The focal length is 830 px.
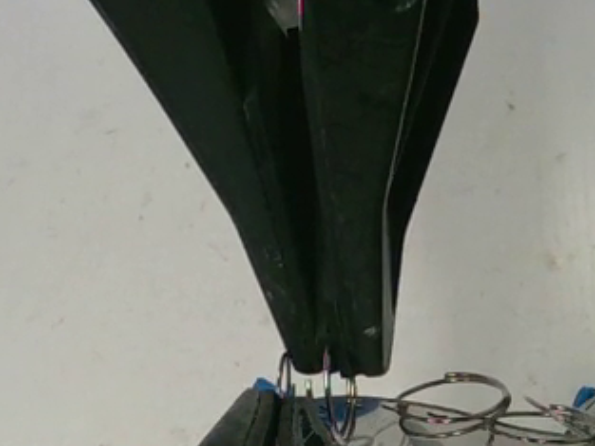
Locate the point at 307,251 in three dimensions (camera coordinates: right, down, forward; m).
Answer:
(0.002, 0.005, 0.145)

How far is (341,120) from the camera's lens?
0.409ft

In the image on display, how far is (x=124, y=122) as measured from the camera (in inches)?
24.29

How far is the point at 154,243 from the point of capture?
20.79 inches

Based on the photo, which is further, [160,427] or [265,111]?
[160,427]

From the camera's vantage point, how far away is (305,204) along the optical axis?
0.144 m

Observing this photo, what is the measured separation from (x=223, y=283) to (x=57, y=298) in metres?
0.147

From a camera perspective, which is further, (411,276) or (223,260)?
(223,260)

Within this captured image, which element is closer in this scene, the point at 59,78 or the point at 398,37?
the point at 398,37

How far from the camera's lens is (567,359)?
337 millimetres

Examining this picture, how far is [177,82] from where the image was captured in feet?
0.411

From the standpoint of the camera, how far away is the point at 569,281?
35.5cm

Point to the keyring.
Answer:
[542, 441]

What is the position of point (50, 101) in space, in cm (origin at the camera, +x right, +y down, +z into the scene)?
(-20.3, -9.9, 69.6)

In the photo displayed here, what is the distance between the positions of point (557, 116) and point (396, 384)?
0.496 ft

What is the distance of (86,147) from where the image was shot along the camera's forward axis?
63.1cm

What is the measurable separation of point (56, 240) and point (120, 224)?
65 mm

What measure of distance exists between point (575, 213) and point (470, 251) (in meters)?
0.051
